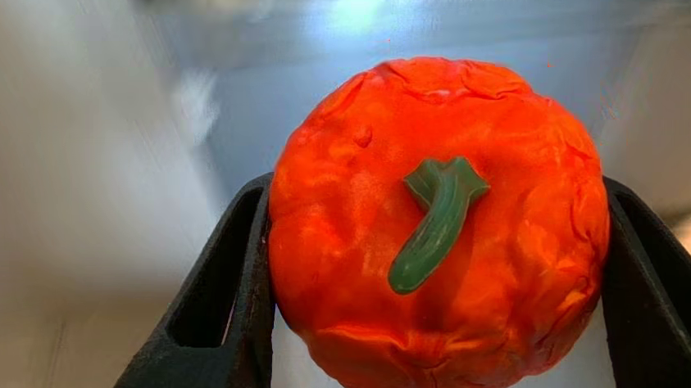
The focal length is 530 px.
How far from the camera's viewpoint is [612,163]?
86.1 cm

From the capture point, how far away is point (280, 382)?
105.1 cm

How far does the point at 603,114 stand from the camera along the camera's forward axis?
0.76m

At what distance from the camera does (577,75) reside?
27.52 inches

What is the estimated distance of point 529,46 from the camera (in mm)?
658

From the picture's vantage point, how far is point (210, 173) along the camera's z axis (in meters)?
0.87

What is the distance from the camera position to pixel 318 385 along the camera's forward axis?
3.435ft

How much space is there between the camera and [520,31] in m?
0.64

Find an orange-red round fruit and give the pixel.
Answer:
(357,278)
